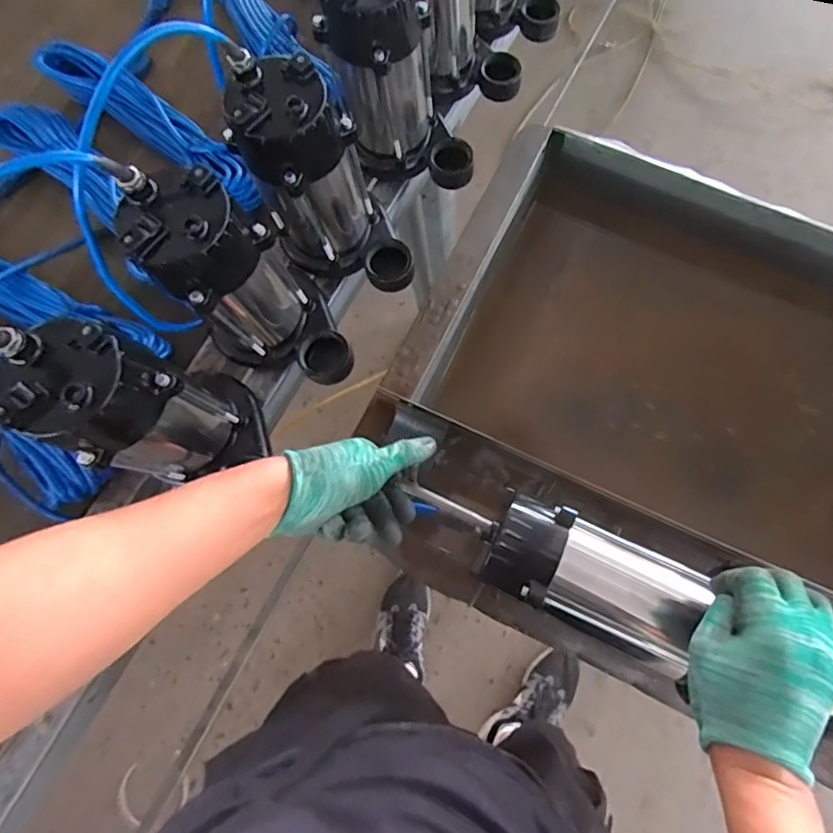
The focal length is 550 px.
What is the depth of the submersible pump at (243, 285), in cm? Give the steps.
Edges: (107, 159), (328, 384)
Real span ≈ 29.5 cm
Span in the image = √((328 - 107)² + (384 - 159)²) = 315 px
Distance = focal length × real span / span in the image = 550 × 29.5 / 315 = 51.5 cm
